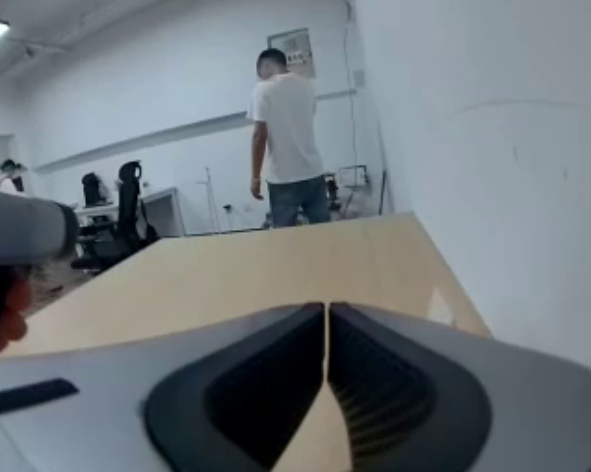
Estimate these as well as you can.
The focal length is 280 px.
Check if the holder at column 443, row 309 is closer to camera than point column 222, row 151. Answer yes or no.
Yes
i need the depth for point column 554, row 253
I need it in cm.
18.6 cm.
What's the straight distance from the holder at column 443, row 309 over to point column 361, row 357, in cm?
Estimated: 41.2 cm.
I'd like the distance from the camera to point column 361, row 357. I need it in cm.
I'd estimate 8.7 cm.
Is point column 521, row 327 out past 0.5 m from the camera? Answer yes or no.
No
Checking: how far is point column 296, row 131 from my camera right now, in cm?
Approximately 172.2 cm.
